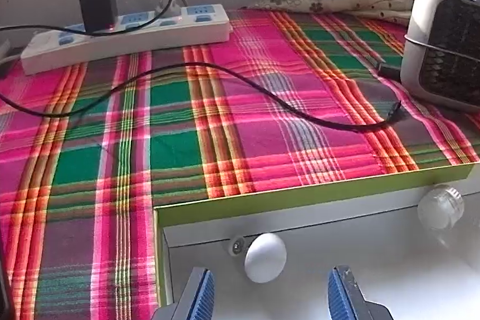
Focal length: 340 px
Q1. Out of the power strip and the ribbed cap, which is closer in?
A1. The ribbed cap.

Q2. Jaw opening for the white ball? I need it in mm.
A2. 21 mm.

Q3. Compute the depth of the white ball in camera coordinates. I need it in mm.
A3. 161 mm.

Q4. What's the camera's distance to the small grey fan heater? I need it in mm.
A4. 257 mm.

